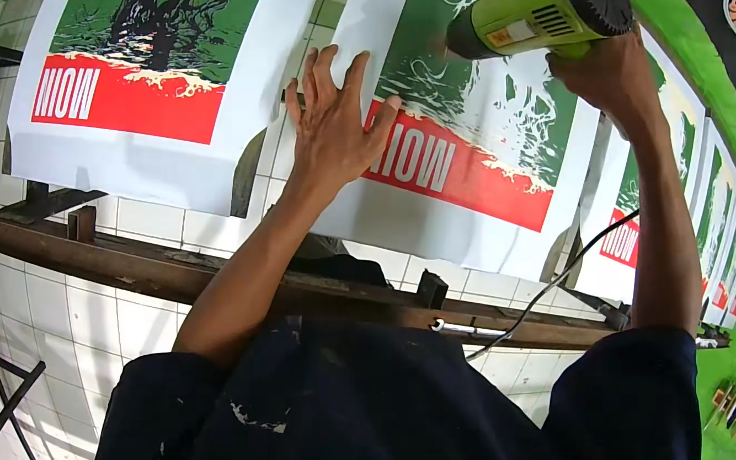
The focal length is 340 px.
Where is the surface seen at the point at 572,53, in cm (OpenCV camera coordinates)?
(17.4, -16.0, 22.8)

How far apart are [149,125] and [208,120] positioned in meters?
0.079

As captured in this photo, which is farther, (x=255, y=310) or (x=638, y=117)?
(x=255, y=310)

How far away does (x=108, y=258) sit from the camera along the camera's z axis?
0.339 m

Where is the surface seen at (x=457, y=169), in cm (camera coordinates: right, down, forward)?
(12.0, -8.4, 44.4)

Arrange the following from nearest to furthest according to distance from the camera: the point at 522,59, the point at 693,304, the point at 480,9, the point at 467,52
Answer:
the point at 693,304, the point at 480,9, the point at 467,52, the point at 522,59

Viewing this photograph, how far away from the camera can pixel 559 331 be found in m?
0.522

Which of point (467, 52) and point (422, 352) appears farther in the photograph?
point (467, 52)

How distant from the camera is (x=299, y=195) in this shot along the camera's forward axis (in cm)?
32.3

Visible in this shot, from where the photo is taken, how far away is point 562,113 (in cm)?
46.0

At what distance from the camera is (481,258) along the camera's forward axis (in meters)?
0.486

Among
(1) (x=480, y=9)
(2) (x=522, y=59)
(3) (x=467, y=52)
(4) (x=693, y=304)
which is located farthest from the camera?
(2) (x=522, y=59)

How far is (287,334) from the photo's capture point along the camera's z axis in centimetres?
28.4

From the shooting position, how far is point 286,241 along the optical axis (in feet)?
1.044

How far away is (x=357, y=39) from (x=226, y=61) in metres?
0.161

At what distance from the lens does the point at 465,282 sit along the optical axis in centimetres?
143.0

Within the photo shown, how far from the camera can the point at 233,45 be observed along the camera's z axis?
1.117ft

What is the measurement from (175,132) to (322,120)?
18.6cm

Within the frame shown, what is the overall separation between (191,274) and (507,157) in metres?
0.450

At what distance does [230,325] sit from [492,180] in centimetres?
38.3

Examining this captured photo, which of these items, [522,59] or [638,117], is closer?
[638,117]

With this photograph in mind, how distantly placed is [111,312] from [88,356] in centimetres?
33.1

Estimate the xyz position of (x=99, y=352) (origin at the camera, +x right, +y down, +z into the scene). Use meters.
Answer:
(-1.246, 0.517, 1.118)
